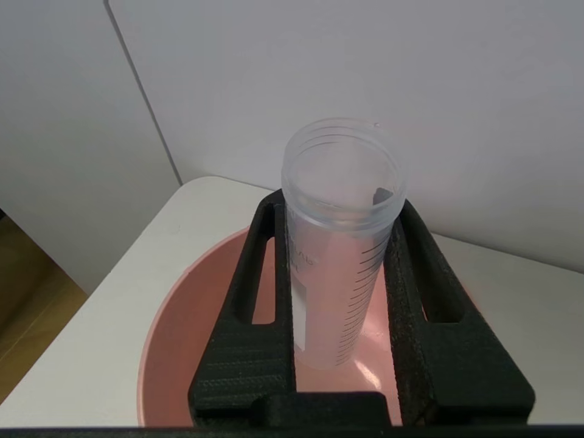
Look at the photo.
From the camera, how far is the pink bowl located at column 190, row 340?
195 mm
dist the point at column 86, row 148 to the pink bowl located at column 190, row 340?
272 mm
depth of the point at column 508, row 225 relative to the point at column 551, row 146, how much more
53 mm
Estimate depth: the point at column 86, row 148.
383 mm
